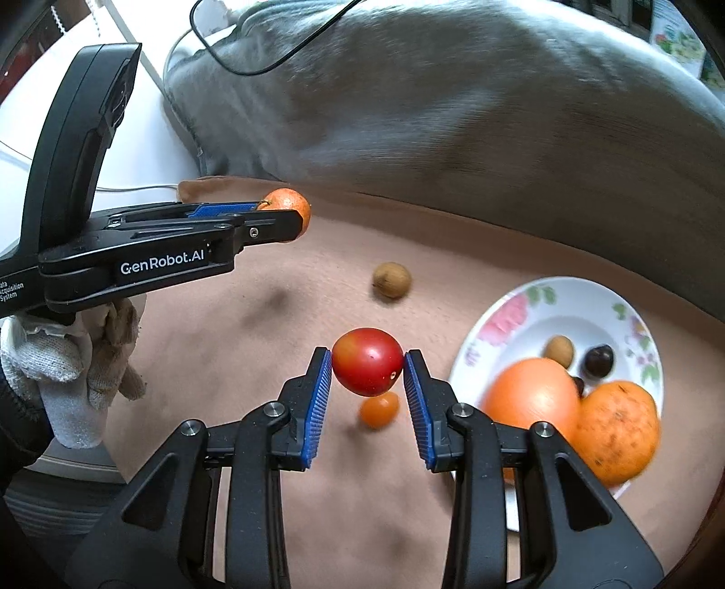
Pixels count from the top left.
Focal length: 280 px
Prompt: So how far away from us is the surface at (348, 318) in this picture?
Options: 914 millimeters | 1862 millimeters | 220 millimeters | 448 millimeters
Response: 220 millimeters

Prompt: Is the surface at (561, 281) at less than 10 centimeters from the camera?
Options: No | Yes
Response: No

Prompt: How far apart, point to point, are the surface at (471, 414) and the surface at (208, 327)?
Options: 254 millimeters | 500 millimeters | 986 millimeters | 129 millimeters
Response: 254 millimeters

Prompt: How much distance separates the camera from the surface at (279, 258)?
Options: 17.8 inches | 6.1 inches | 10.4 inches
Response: 10.4 inches

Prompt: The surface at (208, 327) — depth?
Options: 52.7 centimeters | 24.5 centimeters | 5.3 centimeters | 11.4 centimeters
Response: 24.5 centimeters

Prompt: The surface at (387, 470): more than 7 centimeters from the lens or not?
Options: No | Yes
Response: Yes

